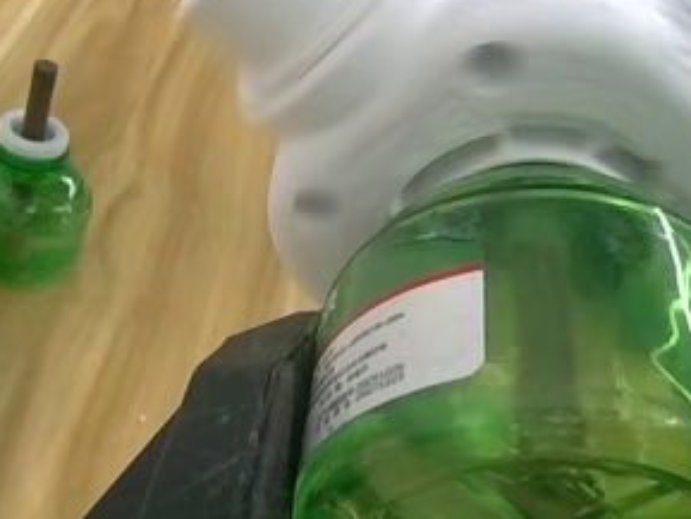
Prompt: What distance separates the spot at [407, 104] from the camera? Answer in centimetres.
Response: 9.1

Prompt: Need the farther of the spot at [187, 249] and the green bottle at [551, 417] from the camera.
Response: spot at [187, 249]

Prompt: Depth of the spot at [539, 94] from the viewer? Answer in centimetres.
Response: 8.9

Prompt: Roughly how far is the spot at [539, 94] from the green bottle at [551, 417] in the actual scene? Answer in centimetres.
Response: 3.7

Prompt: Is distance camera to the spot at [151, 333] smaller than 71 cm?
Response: yes

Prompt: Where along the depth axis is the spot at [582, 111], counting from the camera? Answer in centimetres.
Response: 8.8

